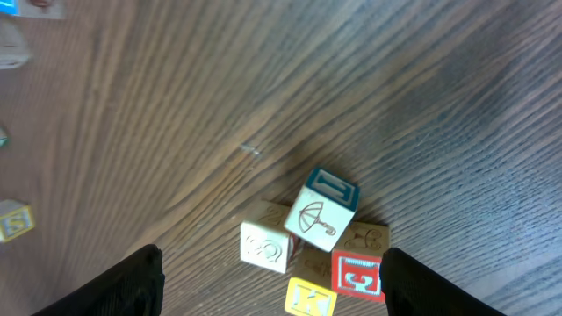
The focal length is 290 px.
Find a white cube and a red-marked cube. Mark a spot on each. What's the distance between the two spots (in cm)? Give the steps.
White cube: pixel (325, 206), depth ~ 14.7 cm
Red-marked cube: pixel (363, 242), depth ~ 15.8 cm
Gap across the image ~ 3.2 cm
Depth gap = 15.8 - 14.7 = 1.1 cm
Distance = sqrt(gap across the image**2 + depth gap**2) = sqrt(3.2**2 + 1.1**2) = 3.4 cm
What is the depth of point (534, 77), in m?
0.123
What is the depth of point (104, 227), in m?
0.276
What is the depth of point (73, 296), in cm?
6.2
